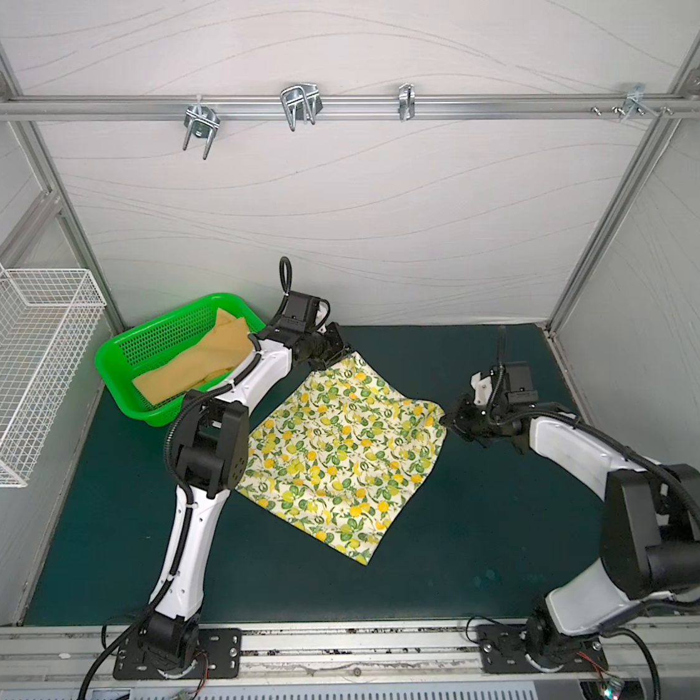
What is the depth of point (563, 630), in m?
0.637
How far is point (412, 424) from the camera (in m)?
1.008
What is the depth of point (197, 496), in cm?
63.1
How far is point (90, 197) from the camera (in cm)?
97.6
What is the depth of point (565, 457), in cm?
60.8
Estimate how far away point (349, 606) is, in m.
0.811
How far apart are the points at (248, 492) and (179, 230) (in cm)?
60.5
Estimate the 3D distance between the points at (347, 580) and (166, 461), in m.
0.444
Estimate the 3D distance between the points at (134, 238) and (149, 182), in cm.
15.6
